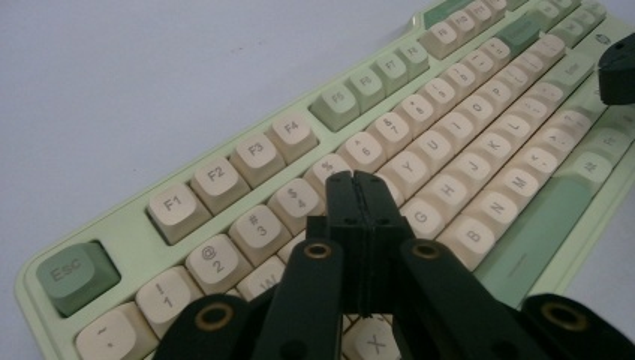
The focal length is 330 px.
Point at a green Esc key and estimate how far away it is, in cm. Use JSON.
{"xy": [78, 273], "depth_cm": 10.5}
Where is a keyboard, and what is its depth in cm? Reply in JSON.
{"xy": [468, 114], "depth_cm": 16.3}
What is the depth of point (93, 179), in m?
0.17
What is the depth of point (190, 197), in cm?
12.2
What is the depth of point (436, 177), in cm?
14.5
